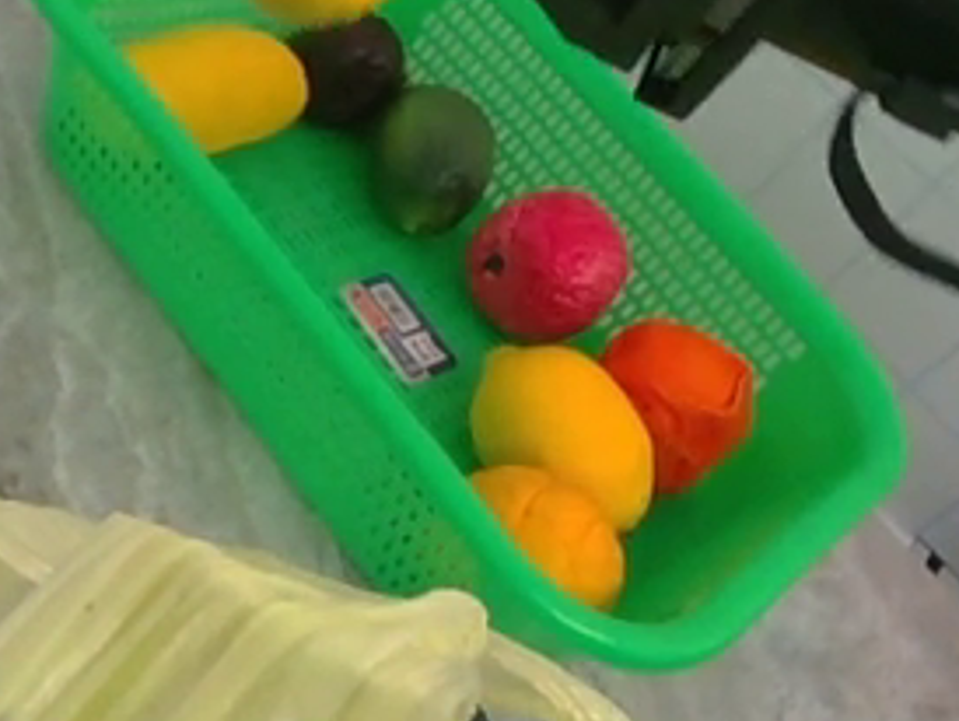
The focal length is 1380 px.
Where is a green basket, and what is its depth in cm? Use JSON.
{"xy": [253, 243], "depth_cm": 45.6}
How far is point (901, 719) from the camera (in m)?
0.609
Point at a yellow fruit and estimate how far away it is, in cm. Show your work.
Location: (554, 411)
Endpoints: (480, 382), (652, 468)
Size in the image = √((652 − 480)² + (468 − 382)²) = 192 px
Physical size ≈ 7.6 cm
Distance from the camera = focal length × physical size ÷ size in the image = 1380 × 7.6 ÷ 192 = 54.6 cm
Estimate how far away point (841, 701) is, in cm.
59.8
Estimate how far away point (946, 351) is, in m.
0.736
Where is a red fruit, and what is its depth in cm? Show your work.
Location: (547, 260)
Endpoints: (476, 302), (616, 232)
Size in the image = √((616 − 476)² + (302 − 232)²) = 157 px
Physical size ≈ 7.0 cm
Distance from the camera = focal length × physical size ÷ size in the image = 1380 × 7.0 ÷ 157 = 61.5 cm
